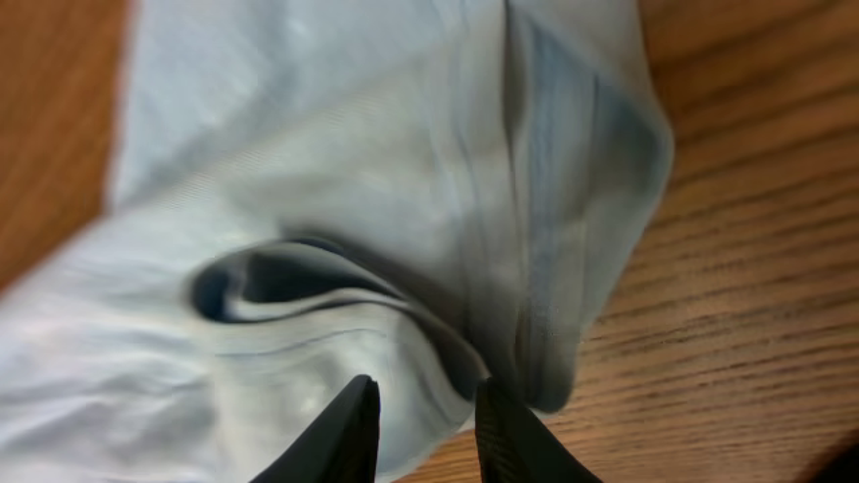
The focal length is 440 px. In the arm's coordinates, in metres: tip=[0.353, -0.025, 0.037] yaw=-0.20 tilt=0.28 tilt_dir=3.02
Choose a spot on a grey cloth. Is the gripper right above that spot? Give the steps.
Grey cloth: pixel (397, 219)
Spot straight below the gripper: (463, 300)
Offset right in the picture ~ -0.020 m
Offset up in the picture ~ 0.023 m
Picture right, in the arm's axes = (cos(yaw), sin(yaw)) = (cos(-0.20), sin(-0.20)) = (0.980, -0.199)
Picture up, in the arm's axes = (-sin(yaw), cos(yaw)) = (0.199, 0.980)
Move = offset right * picture right + offset up * picture up = -0.020 * (0.980, -0.199) + 0.023 * (0.199, 0.980) = (-0.015, 0.027) m
Target = tip + move = (0.353, -0.025) + (-0.015, 0.027) = (0.338, 0.002) m
Length of the move = sqrt((-0.015)**2 + 0.027**2) = 0.031 m
Lined up (within 0.02 m)? 0.031 >= 0.02, so no
